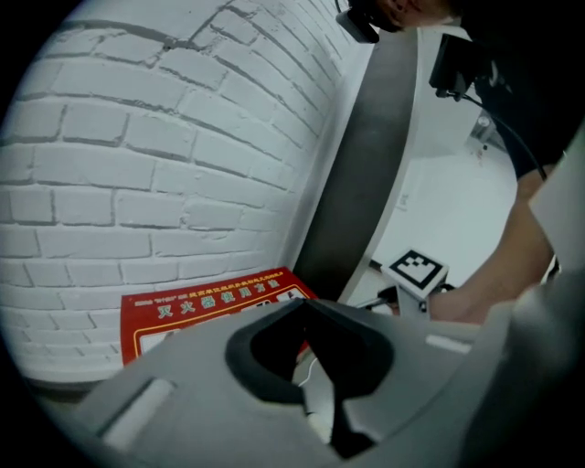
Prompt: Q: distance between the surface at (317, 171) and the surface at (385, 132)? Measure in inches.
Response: ~9.9 in

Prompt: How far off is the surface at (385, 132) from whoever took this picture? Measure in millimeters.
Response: That's 324 mm.

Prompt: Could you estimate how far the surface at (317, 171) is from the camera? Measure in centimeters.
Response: 41.8 cm.

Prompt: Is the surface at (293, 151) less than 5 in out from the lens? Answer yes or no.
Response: No.

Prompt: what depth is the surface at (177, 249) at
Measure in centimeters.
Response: About 21.0 cm from the camera.

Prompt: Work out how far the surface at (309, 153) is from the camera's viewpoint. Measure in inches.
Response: Its depth is about 14.6 in.

